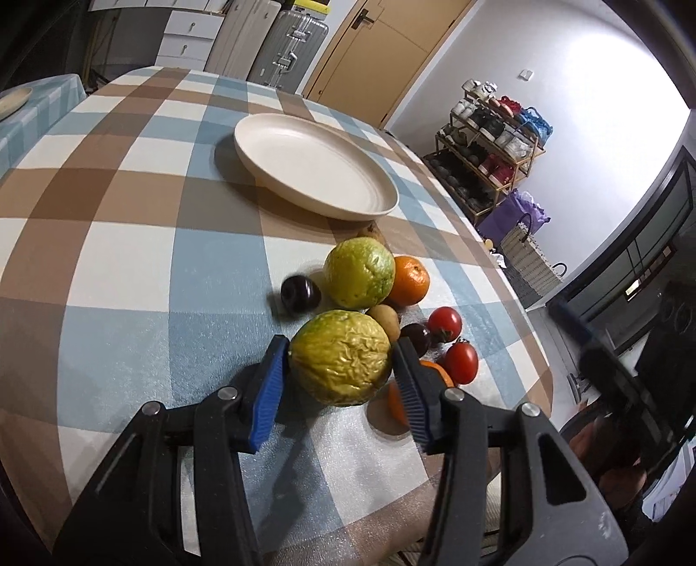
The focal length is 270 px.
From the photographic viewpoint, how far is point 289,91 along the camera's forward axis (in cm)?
163.3

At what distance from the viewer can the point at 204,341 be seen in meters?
0.143

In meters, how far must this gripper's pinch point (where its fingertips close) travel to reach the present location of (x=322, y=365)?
0.019

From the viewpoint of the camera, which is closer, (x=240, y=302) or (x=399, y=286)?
(x=240, y=302)

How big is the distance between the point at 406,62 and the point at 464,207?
192.2 centimetres

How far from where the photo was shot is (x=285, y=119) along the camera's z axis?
1.145 feet

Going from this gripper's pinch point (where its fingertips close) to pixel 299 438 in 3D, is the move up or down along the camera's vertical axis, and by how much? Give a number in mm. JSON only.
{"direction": "down", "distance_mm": 63}

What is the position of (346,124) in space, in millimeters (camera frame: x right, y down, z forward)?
(15, -360, 584)

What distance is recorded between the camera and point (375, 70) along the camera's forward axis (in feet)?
7.490

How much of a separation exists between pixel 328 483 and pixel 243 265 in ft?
0.531

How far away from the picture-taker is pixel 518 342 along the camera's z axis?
35.2cm

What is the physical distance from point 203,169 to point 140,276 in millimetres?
143

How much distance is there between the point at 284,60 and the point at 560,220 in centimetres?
229.9

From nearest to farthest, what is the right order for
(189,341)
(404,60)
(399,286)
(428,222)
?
(189,341)
(399,286)
(428,222)
(404,60)

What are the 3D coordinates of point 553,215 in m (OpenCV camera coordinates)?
(1.605, -0.429, 1.511)

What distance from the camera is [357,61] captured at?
213.8cm

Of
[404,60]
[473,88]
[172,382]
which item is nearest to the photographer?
[172,382]

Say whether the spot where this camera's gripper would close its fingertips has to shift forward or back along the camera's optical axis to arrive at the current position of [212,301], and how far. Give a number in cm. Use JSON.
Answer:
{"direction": "forward", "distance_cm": 3.2}

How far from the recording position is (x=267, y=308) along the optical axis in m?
0.180

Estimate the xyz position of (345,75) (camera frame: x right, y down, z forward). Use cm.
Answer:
(4.9, -205.6, 224.4)

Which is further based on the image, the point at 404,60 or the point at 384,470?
the point at 404,60

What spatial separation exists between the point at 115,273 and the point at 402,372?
18.1 centimetres

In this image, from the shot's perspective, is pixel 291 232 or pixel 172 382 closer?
pixel 172 382

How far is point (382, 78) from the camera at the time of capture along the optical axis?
7.839 feet

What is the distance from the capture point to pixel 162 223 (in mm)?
174

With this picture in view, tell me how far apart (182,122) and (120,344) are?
0.303 metres

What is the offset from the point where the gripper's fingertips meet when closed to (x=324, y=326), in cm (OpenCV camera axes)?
(-0.8, -0.9, -0.4)
